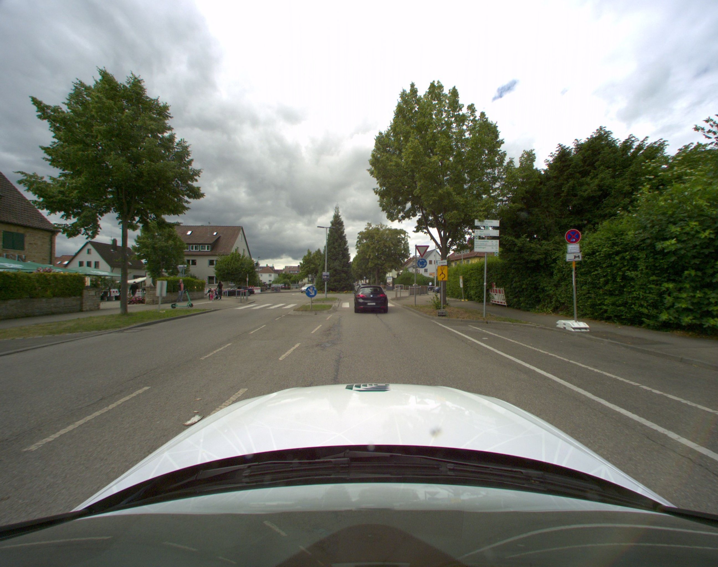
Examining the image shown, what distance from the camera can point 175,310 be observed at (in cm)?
1486

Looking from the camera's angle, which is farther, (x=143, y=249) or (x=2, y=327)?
(x=143, y=249)

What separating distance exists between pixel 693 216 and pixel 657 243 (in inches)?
31.7

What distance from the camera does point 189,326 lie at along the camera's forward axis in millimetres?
9952

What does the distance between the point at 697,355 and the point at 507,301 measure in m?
9.66

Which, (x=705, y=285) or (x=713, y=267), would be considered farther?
(x=705, y=285)

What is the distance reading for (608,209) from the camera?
10834 mm

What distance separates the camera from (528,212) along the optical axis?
41.5 ft

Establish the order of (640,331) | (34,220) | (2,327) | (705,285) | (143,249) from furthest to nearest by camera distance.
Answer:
(143,249)
(34,220)
(2,327)
(640,331)
(705,285)

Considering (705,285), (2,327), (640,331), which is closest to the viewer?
(705,285)

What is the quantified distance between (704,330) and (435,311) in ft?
26.5

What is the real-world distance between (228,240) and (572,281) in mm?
52493

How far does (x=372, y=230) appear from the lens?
195ft

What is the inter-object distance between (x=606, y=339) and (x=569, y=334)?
97 centimetres

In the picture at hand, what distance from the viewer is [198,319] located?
11.7 m

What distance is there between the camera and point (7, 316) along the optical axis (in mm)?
11261

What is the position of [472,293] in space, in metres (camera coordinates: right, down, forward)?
(7.39, 0.75, 18.28)

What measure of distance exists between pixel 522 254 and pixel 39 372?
14363 millimetres

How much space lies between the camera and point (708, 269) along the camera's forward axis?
236 inches

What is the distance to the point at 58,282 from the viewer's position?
43.2 feet

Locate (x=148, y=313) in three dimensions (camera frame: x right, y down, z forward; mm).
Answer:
(-10407, 1506, 12986)

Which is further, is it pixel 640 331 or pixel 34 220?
pixel 34 220

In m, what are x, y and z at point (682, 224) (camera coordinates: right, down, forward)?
(7.34, -1.32, 6.19)
